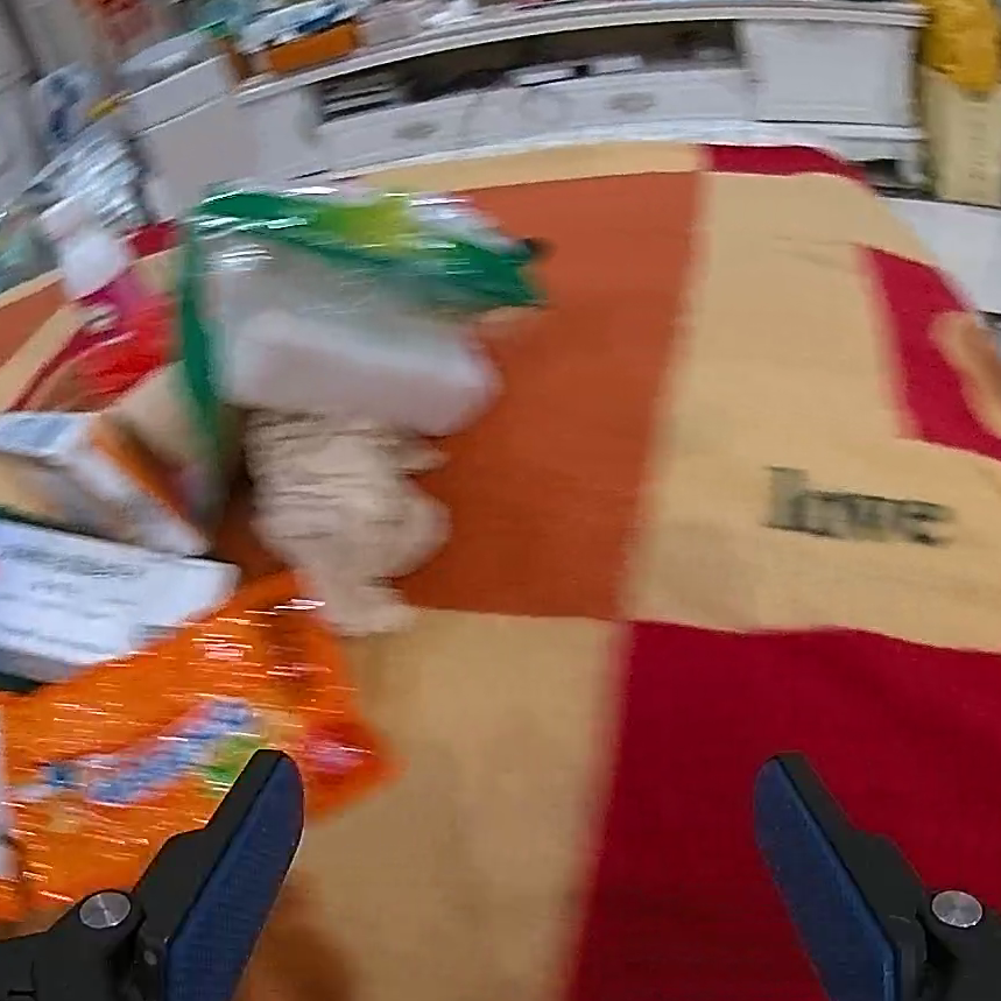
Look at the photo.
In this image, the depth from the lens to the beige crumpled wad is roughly 0.196 metres.
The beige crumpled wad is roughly 0.059 metres across.
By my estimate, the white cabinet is 1.426 metres from the camera.
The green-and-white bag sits 0.195 metres from the camera.
